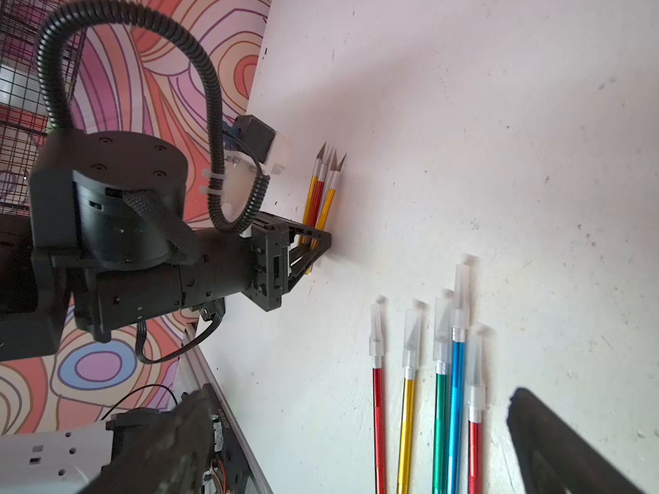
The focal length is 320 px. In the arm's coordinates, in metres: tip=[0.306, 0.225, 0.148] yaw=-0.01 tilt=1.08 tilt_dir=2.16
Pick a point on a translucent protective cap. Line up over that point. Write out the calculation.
Translucent protective cap: pixel (413, 336)
Where the gripper would land: (536, 382)
Offset right in the image: about -0.081 m
Offset up in the image: about 0.024 m
Image right, in the arm's axes = (cos(yaw), sin(yaw)) = (cos(-0.01), sin(-0.01)) = (1.000, -0.010)
Image up, in the arm's axes = (-sin(yaw), cos(yaw)) = (0.010, 1.000)
Move = offset right * image right + offset up * image up = -0.081 * (1.000, -0.010) + 0.024 * (0.010, 1.000) = (-0.081, 0.025) m
New position = tip + move = (0.306, 0.225) + (-0.081, 0.025) = (0.225, 0.250) m
Distance to move = sqrt((-0.081)^2 + 0.025^2) = 0.085 m
Lined up before the move (within 0.02 m)? 0.085 >= 0.02, so no
